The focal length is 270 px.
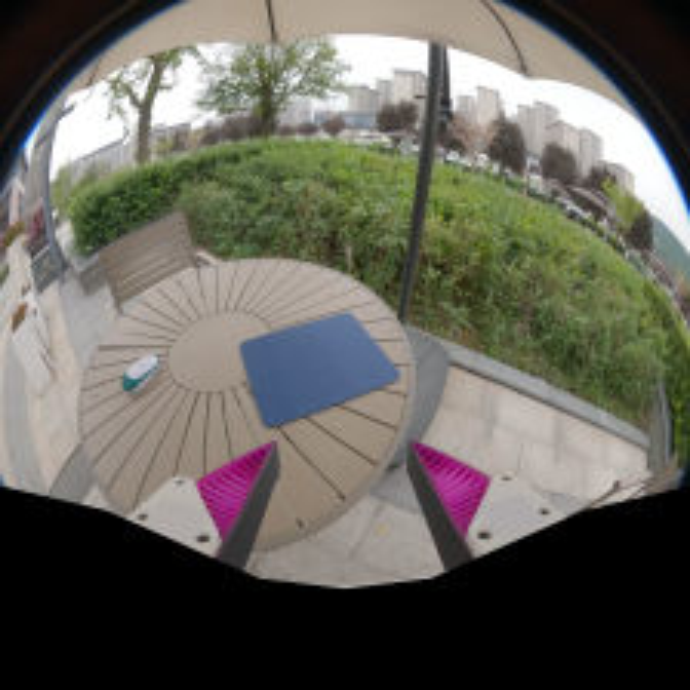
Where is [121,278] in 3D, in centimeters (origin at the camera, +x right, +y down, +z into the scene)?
(-98.7, -28.7, 84.2)

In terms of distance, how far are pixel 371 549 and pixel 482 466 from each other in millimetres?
653

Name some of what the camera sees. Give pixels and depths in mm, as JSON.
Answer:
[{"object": "round slatted wooden table", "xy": [217, 432], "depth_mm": 377}, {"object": "dark blue rectangular mat", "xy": [318, 368], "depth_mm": 483}]

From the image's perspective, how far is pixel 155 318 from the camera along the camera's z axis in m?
0.561

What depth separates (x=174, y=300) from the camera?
0.622 meters

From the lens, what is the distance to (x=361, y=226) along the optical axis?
1.700 meters

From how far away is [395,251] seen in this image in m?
1.588

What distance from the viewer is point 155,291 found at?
652mm

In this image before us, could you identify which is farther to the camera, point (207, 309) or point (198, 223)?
point (198, 223)

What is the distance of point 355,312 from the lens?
0.613m

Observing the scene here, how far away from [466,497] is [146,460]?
1.482 feet

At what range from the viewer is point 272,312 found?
59.8 centimetres

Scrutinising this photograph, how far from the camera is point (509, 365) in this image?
152.4 centimetres

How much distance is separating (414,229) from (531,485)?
52.33 inches

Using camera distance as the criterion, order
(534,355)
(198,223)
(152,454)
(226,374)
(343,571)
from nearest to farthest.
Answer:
(152,454) < (226,374) < (343,571) < (534,355) < (198,223)

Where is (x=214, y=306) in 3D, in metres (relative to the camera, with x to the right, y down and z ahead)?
(-0.323, -0.092, 0.604)

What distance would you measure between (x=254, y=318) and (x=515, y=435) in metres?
1.398

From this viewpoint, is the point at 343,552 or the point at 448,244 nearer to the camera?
the point at 343,552
